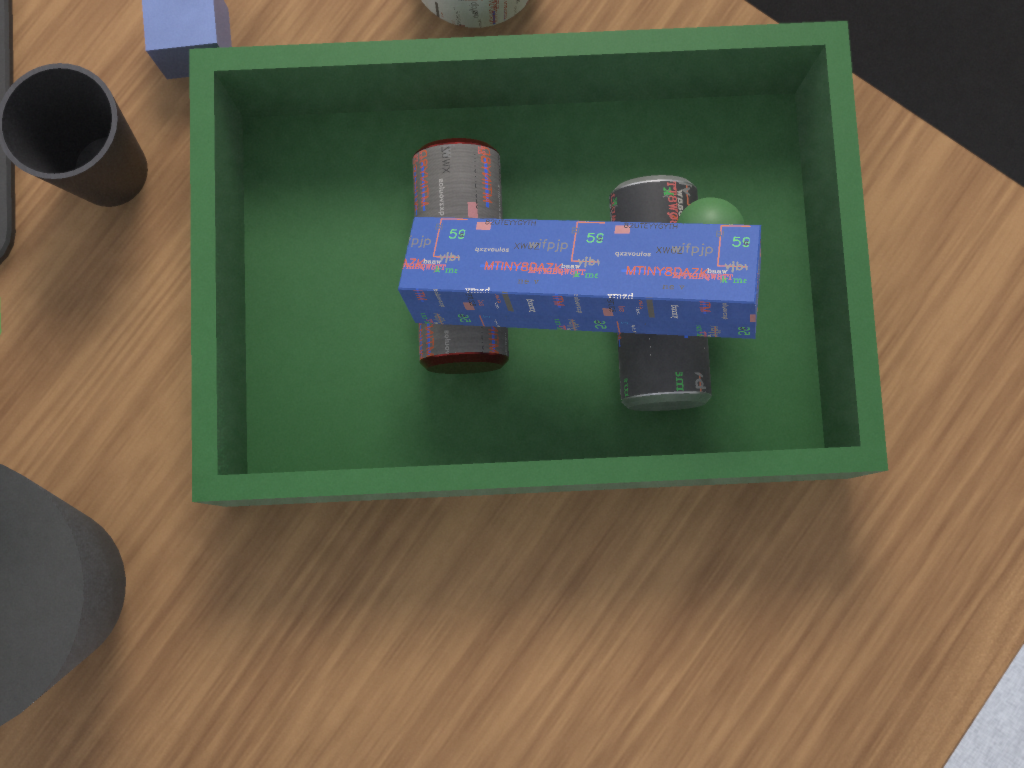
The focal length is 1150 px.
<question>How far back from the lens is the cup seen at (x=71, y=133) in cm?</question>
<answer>The camera sees the cup seen at (x=71, y=133) at a depth of 71.0 cm.</answer>
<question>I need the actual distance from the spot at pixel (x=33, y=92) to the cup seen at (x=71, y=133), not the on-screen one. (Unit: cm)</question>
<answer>The distance from the spot at pixel (x=33, y=92) to the cup seen at (x=71, y=133) is 5.1 cm.</answer>
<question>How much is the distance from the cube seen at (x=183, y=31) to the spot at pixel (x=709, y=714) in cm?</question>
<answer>Measured in 3D, the distance from the cube seen at (x=183, y=31) to the spot at pixel (x=709, y=714) is 51.8 cm.</answer>
